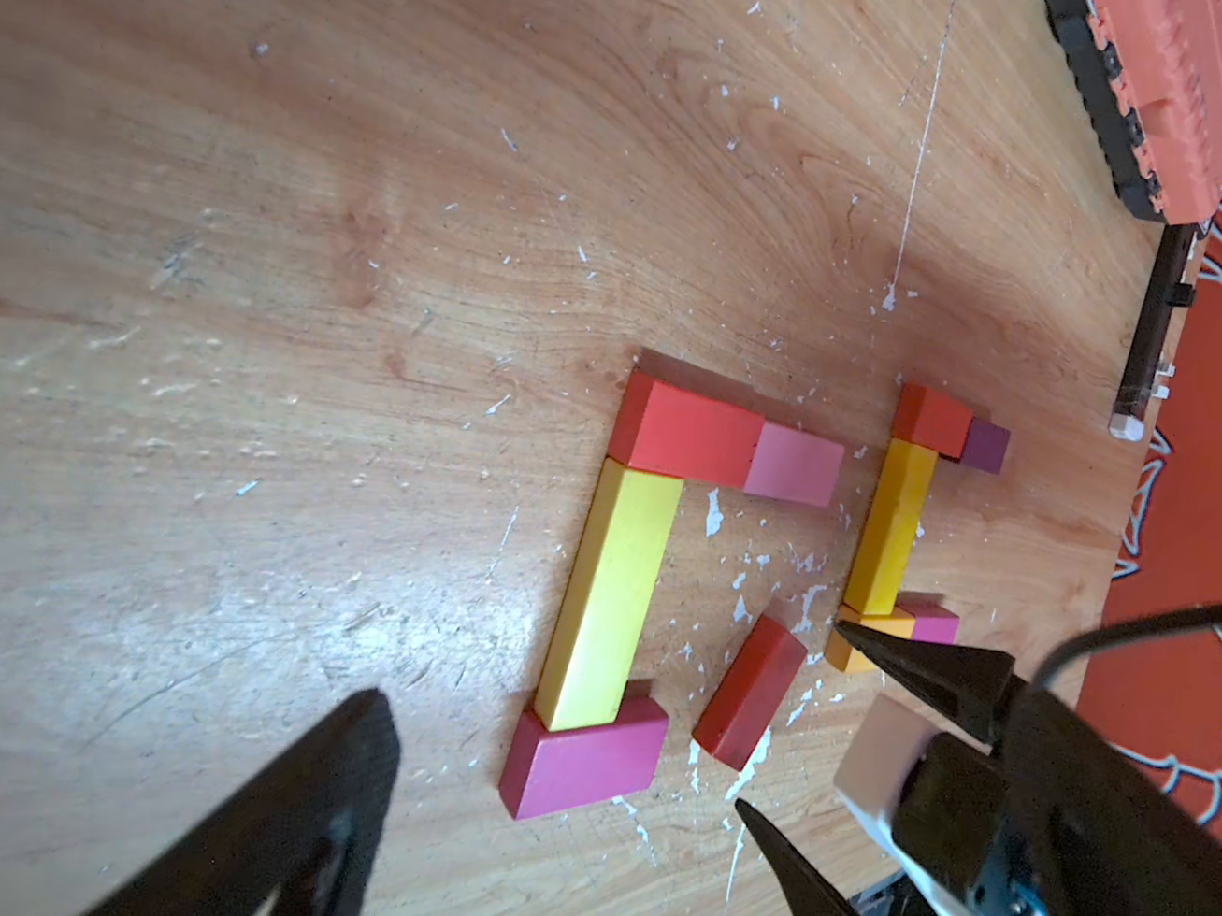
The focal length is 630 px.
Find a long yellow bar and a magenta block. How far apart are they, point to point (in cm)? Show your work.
Long yellow bar: pixel (611, 599), depth ~ 22.3 cm
Magenta block: pixel (582, 753), depth ~ 22.6 cm
Difference across the image ~ 5.4 cm
Depth difference = 22.6 - 22.3 = 0.3 cm
Distance = sqrt(difference across the image**2 + depth difference**2) = sqrt(5.4**2 + 0.3**2) = 5.4 cm
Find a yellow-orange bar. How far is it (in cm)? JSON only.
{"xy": [888, 527], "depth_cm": 33.5}
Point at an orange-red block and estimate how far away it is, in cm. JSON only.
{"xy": [691, 433], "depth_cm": 23.3}
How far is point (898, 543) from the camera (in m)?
0.34
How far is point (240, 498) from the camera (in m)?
0.16
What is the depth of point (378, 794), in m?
0.09
